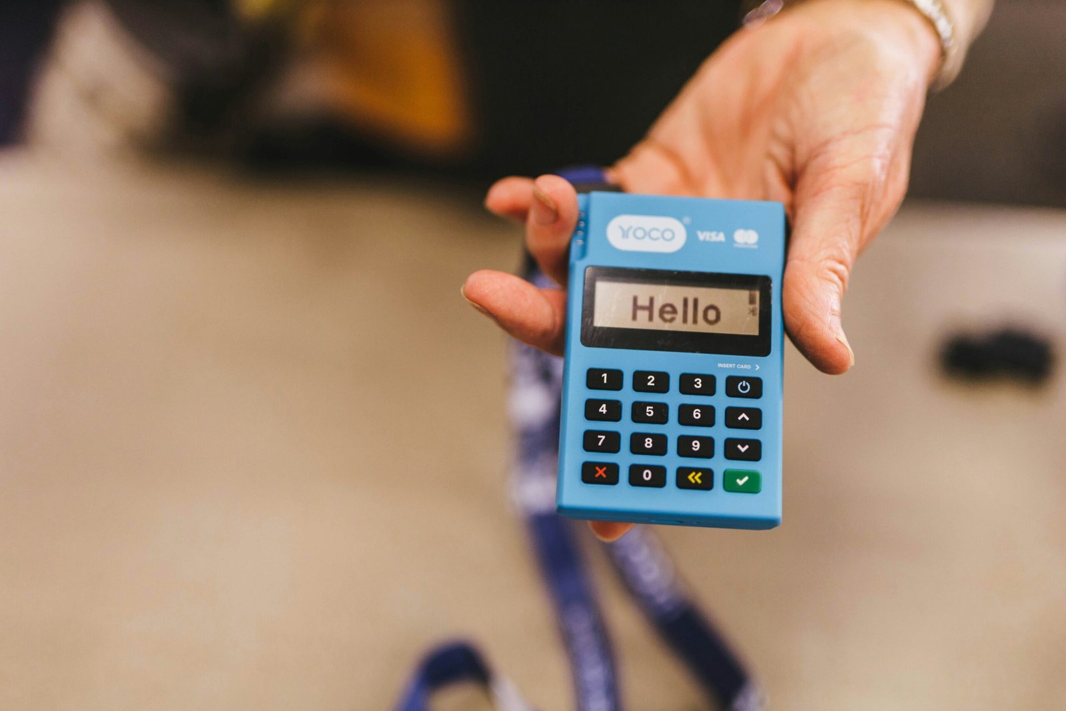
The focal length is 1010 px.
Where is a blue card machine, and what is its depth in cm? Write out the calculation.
Position in the image: (675, 362)
Endpoints: (671, 522), (678, 198)
Apparent size = sqrt((678 - 671)^2 + (522 - 198)^2) = 324 px
True size ≈ 9.7 cm
Depth = focal length * true size / apparent size = 1010 * 9.7 / 324 = 30.2 cm
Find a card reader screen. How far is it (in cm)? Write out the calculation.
Position in the image: (677, 311)
Endpoints: (583, 305), (769, 318)
Apparent size = sqrt((769 - 583)^2 + (318 - 305)^2) = 186 px
True size ≈ 5.7 cm
Depth = focal length * true size / apparent size = 1010 * 5.7 / 186 = 31.0 cm
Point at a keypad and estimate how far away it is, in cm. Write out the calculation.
Position in the image: (671, 442)
Endpoints: (585, 419), (760, 440)
Apparent size = sqrt((760 - 585)^2 + (440 - 419)^2) = 176 px
True size ≈ 5.3 cm
Depth = focal length * true size / apparent size = 1010 * 5.3 / 176 = 30.4 cm
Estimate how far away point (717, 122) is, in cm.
38.9
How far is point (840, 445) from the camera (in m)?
0.452
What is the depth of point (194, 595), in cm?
41.2
